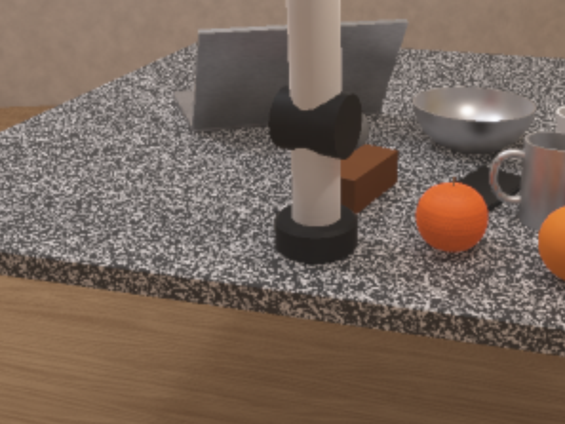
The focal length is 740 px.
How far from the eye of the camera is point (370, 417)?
4.916 ft

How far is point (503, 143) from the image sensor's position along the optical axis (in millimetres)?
989

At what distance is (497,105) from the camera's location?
109.9 centimetres

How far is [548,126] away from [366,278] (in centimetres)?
57.5

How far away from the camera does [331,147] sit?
0.695 m

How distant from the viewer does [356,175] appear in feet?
2.765

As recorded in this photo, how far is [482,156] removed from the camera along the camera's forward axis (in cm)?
101.8

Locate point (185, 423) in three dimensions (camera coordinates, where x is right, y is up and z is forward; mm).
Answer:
(-182, -401, 1508)

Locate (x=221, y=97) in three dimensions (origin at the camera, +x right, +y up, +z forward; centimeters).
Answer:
(-8.9, 16.8, 108.4)

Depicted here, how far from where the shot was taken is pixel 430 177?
95.1 cm

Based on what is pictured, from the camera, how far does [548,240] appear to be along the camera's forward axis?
683mm

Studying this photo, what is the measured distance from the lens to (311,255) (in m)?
0.742

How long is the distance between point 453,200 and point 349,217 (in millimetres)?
109

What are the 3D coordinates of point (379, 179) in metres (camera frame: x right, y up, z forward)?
(0.117, 0.039, 0.888)
